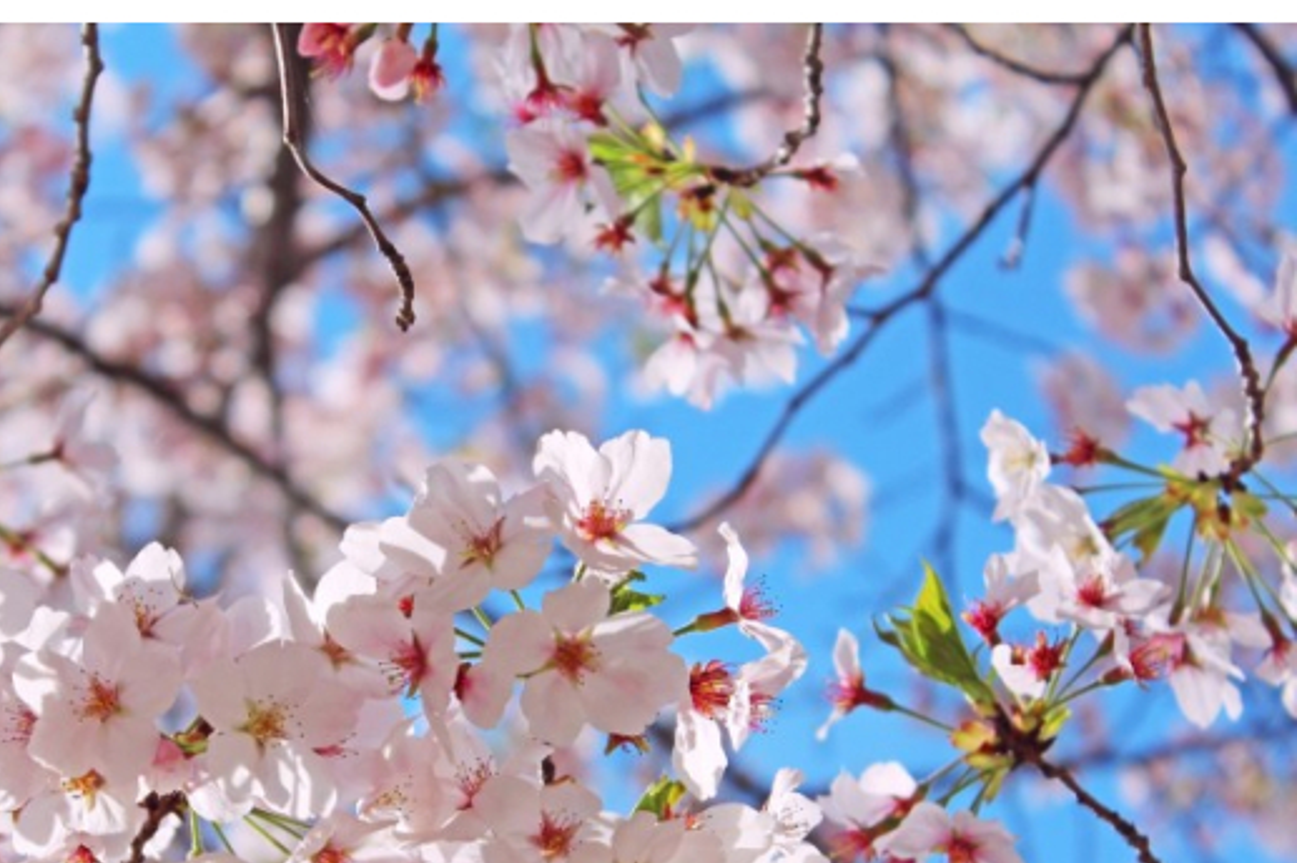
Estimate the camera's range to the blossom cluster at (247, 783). 0.440 m
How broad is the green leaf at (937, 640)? 0.012 m
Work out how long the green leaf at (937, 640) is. 0.031 m
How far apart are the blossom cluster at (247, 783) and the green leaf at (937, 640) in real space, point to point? 0.159 m
